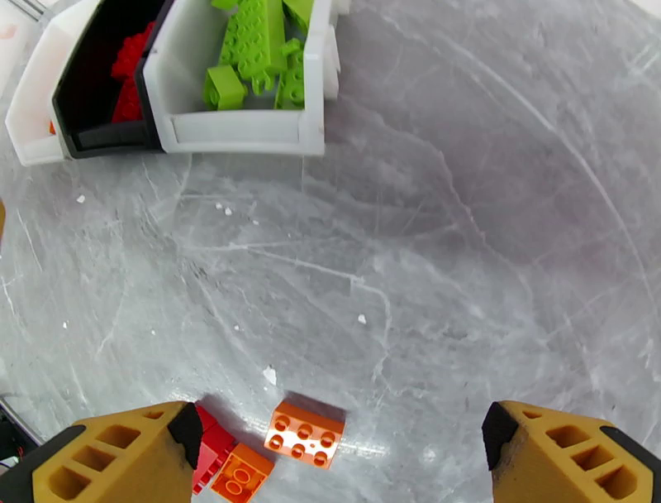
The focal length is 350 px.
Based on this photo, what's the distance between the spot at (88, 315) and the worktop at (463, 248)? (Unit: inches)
12.7
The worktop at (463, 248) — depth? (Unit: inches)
8.7
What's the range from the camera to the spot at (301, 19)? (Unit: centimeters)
21.8
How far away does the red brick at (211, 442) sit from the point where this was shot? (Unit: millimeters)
205
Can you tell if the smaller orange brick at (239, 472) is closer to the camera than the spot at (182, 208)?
yes
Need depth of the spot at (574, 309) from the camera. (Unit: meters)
0.207
